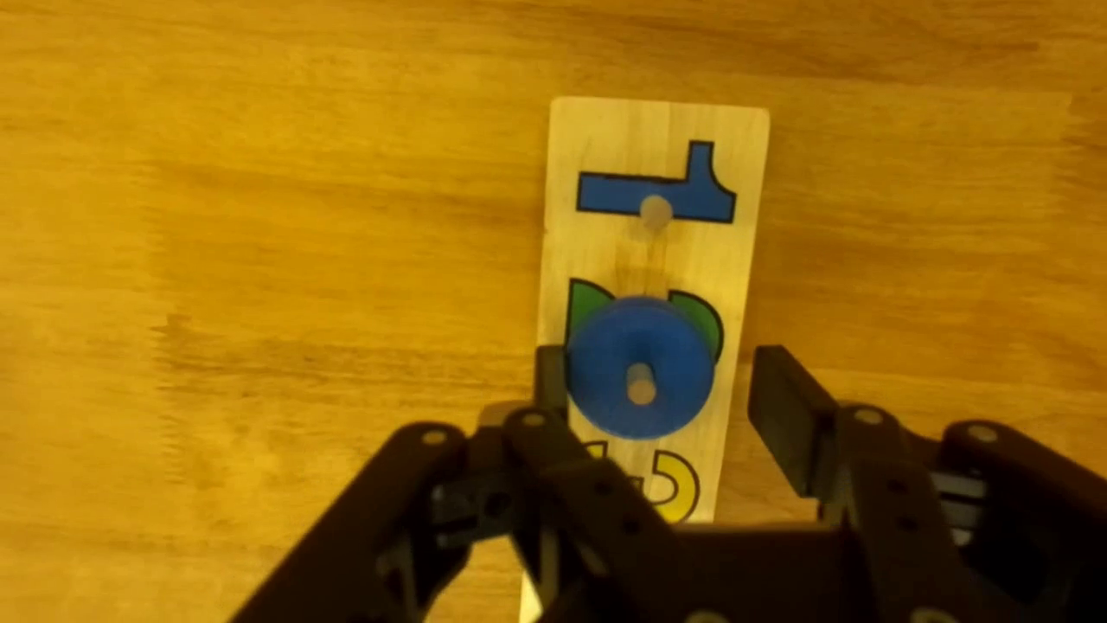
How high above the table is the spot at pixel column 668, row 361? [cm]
2.3 cm

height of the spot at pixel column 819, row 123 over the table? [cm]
0.0 cm

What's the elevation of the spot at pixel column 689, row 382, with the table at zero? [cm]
2.3 cm

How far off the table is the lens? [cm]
17.2 cm

